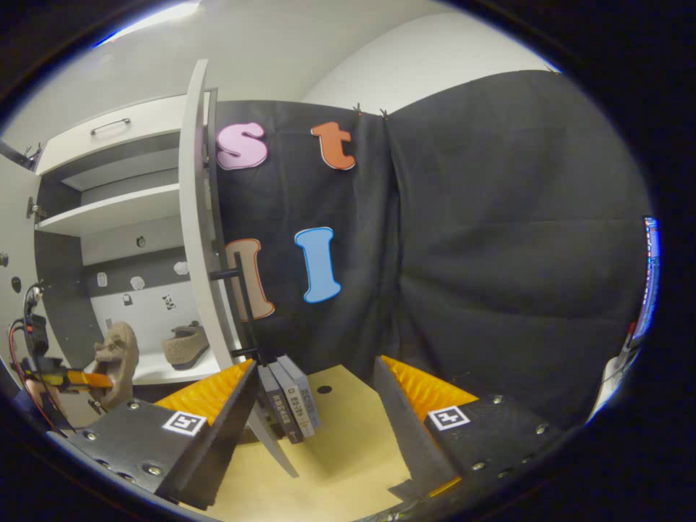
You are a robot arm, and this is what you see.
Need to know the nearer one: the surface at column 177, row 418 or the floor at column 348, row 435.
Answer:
Checking the surface at column 177, row 418 against the floor at column 348, row 435, the one with less depth is the surface at column 177, row 418.
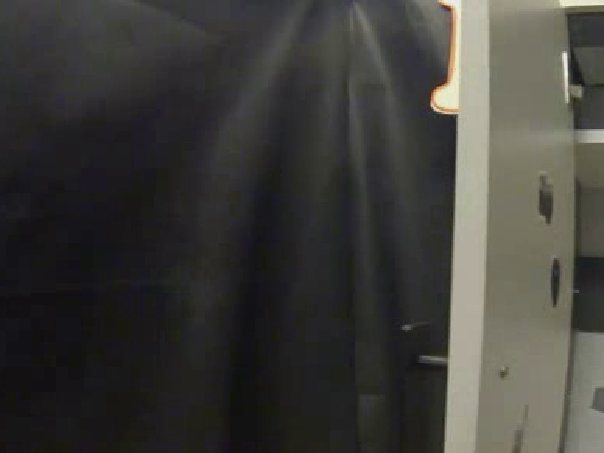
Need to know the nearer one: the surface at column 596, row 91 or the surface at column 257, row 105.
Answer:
Checking the surface at column 596, row 91 against the surface at column 257, row 105, the one with less depth is the surface at column 596, row 91.
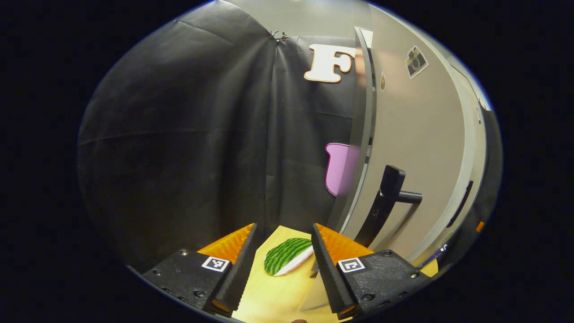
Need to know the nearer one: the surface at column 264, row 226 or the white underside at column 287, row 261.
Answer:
Checking the surface at column 264, row 226 against the white underside at column 287, row 261, the one with less depth is the white underside at column 287, row 261.
